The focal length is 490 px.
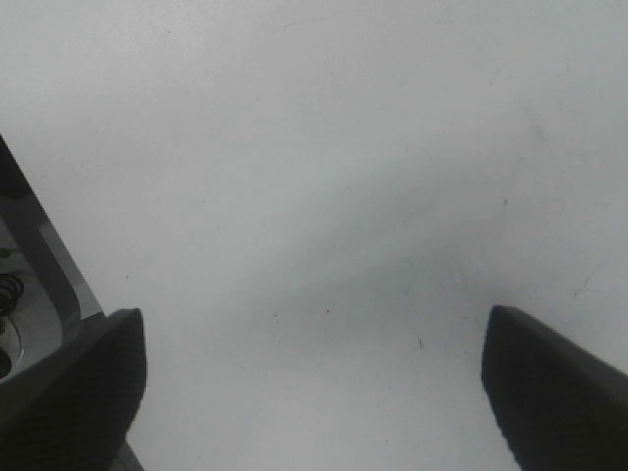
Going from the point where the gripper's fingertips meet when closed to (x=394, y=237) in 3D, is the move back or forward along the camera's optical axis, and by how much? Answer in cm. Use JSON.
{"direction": "forward", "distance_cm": 11.5}

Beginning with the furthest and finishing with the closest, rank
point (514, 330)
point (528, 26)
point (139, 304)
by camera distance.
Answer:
point (139, 304)
point (528, 26)
point (514, 330)

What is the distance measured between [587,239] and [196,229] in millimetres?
186

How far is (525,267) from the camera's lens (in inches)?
9.38

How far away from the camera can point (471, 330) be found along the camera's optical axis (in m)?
0.245

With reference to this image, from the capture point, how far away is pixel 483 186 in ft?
0.755

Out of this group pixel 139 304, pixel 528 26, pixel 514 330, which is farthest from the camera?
pixel 139 304

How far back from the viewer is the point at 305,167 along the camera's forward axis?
22.8 cm

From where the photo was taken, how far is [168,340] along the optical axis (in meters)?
0.247

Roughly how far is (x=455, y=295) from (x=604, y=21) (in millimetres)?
139

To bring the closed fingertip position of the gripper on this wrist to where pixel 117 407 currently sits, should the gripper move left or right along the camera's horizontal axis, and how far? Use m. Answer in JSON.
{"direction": "left", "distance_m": 0.041}

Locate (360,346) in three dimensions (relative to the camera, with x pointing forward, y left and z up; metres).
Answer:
(0.247, -0.024, -0.065)

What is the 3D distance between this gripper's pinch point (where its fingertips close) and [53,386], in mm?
58

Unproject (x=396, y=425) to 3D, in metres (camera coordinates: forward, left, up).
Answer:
(0.256, -0.043, -0.108)

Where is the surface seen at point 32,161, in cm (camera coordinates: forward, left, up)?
(22.9, 13.0, 2.6)

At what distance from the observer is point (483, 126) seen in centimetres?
22.4

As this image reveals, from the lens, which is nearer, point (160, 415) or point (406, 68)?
point (406, 68)

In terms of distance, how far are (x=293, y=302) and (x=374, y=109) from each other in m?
0.101

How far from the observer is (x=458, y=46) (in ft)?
0.711

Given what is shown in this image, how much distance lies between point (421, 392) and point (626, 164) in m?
0.147

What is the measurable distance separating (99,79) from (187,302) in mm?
111

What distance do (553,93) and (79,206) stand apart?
0.734 feet

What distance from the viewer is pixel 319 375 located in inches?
9.86

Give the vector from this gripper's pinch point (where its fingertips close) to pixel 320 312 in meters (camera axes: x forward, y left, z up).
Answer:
(0.123, -0.003, -0.016)

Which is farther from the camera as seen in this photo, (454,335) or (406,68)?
(454,335)

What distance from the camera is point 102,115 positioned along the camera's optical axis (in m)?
0.224

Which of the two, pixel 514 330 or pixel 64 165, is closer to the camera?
pixel 514 330
